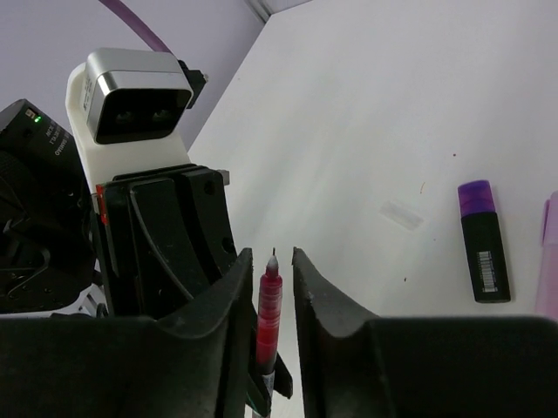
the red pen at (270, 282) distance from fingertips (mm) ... 17
